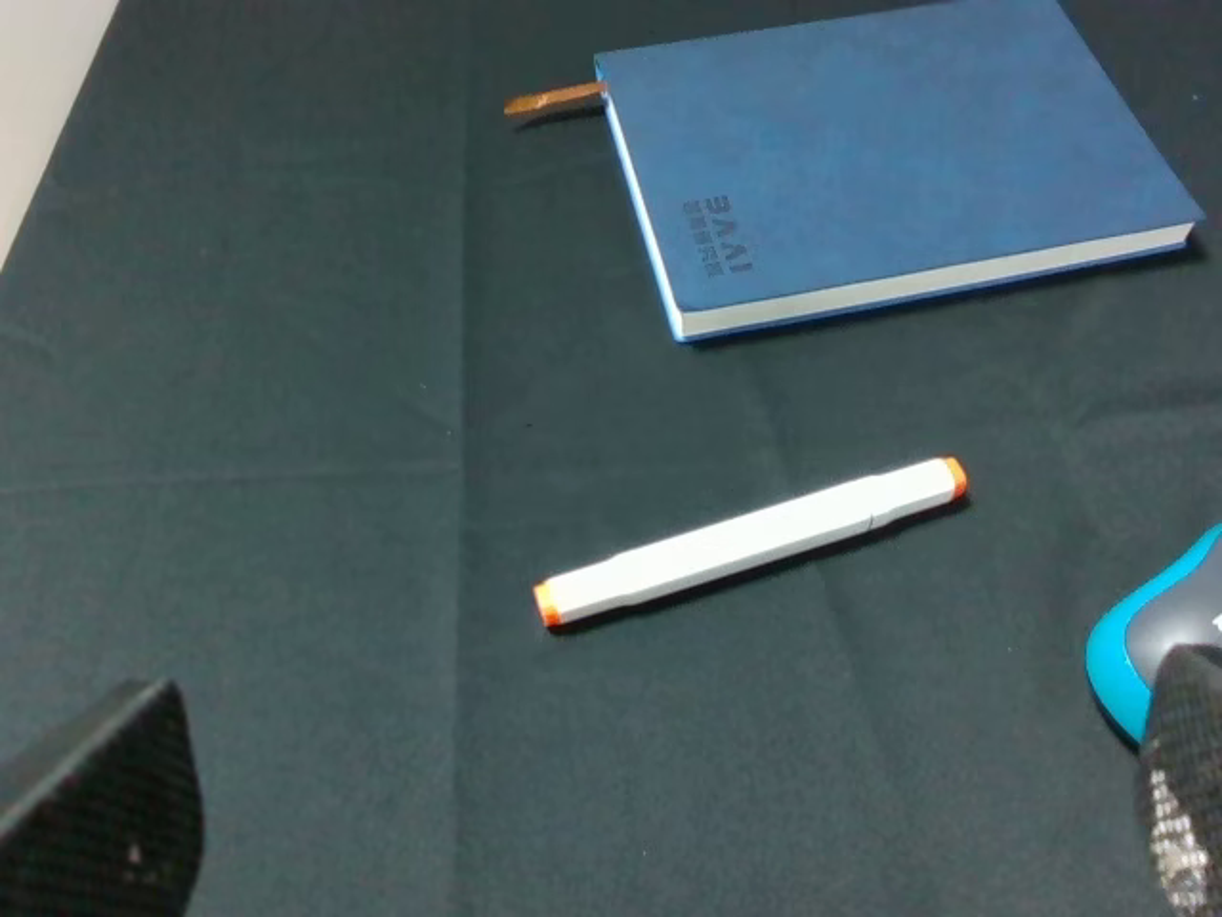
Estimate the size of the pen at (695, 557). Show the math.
Physical span ≈ 15.1 cm
Edge pixels: (537, 607), (965, 473)
Span in pixels = √((965 - 537)² + (607 - 473)²) = 448 px
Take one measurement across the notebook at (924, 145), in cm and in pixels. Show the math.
Physical span ≈ 21.1 cm
Edge pixels: (630, 200), (1130, 108)
Span in pixels = √((1130 - 630)² + (200 - 108)²) = 508 px
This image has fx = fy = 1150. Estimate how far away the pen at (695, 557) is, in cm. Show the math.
Depth = focal length · physical span / span in pixels = 1150 · 15.1 / 448 = 38.8 cm
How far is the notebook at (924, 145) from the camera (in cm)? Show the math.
Depth = focal length · physical span / span in pixels = 1150 · 21.1 / 508 = 47.8 cm
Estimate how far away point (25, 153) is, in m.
0.51
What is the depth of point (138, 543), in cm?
39.6
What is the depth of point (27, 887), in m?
0.09
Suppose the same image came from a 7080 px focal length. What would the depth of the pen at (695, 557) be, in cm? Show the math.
Depth = focal length · physical span / span in pixels = 7080 · 15.1 / 448 = 238.6 cm
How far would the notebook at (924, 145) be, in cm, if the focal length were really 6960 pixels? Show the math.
Depth = focal length · physical span / span in pixels = 6960 · 21.1 / 508 = 289.1 cm
